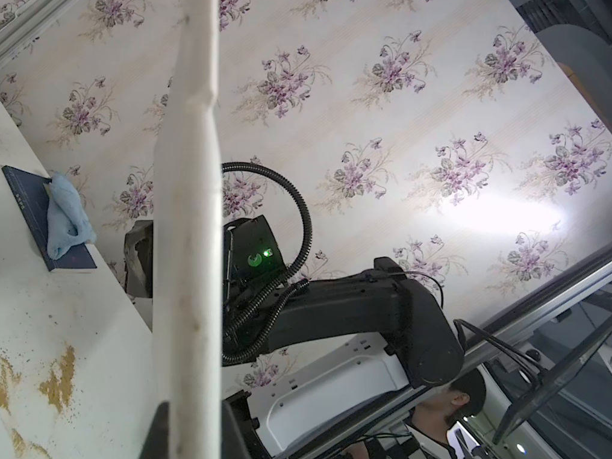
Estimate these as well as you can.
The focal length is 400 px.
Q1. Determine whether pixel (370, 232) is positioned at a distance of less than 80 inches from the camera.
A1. yes

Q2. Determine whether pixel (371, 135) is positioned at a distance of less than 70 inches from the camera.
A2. yes

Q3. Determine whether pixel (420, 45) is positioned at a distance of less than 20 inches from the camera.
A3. no

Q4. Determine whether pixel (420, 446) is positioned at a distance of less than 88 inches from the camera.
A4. yes

